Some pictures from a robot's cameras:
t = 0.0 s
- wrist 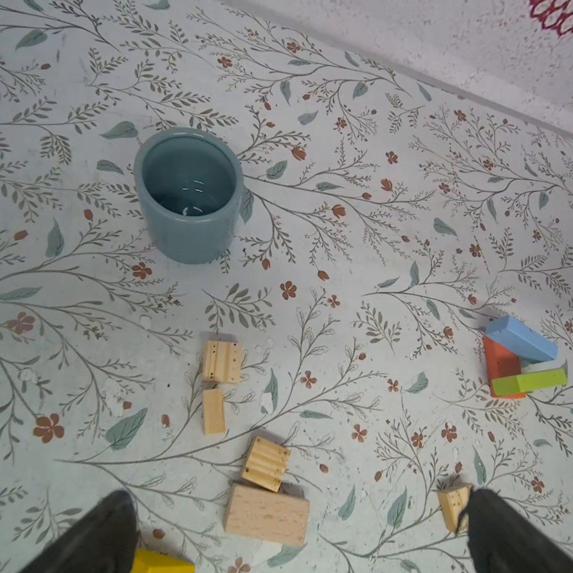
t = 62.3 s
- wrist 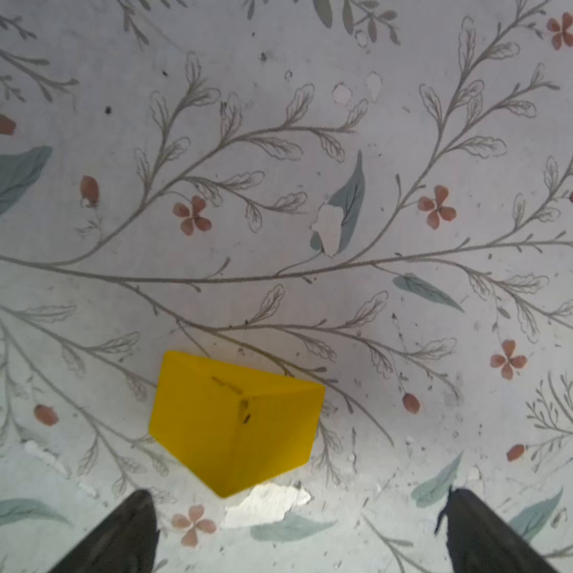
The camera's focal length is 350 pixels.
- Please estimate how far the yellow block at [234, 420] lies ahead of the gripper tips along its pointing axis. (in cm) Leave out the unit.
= 1.2
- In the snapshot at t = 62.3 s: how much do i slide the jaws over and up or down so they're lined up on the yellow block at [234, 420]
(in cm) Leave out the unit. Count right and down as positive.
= -1.8, -1.9
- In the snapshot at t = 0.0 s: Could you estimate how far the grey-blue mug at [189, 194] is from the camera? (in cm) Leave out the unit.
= 31.3
